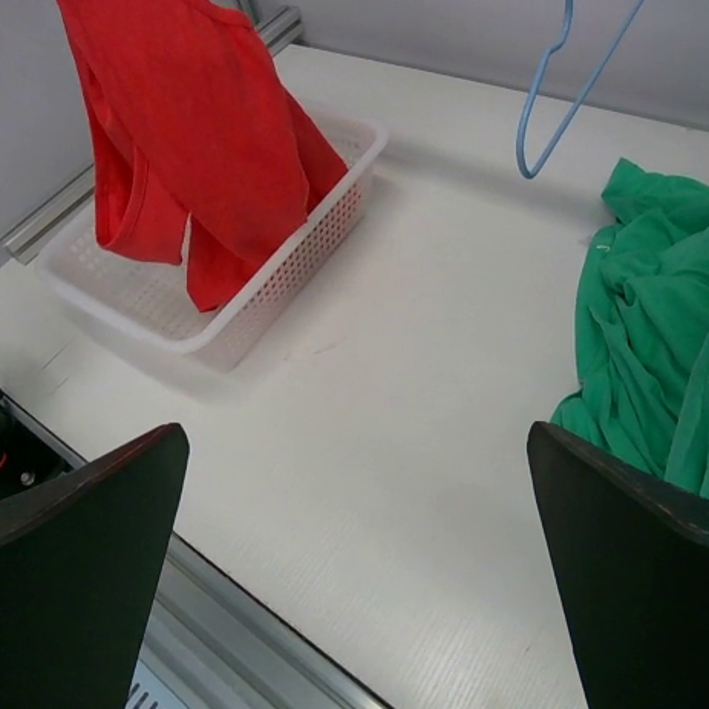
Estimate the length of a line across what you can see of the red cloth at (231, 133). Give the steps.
Physical span ~ 19.4 cm
Edge pixels: (96, 157), (310, 120)
Span in the image = sqrt((310 - 96)**2 + (157 - 120)**2) = 217 px
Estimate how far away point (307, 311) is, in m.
0.660
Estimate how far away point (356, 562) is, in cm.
49.7
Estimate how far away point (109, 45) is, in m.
0.412
